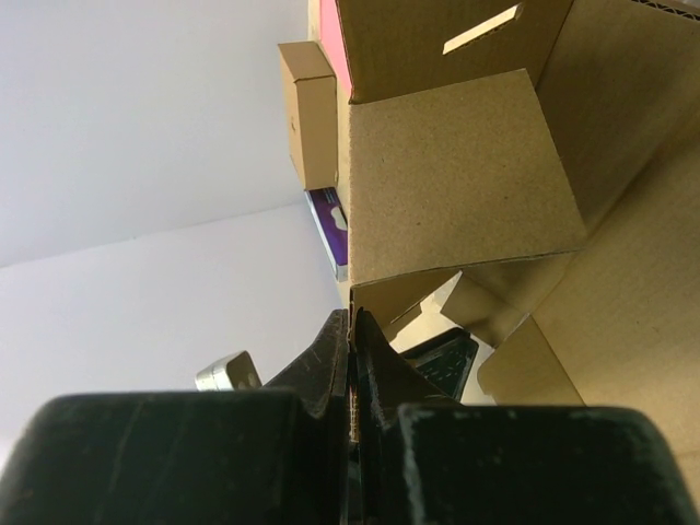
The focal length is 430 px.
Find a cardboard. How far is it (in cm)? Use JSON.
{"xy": [307, 73], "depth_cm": 52.1}
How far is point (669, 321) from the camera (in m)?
0.169
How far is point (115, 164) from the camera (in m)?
0.721
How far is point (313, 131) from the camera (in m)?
0.569
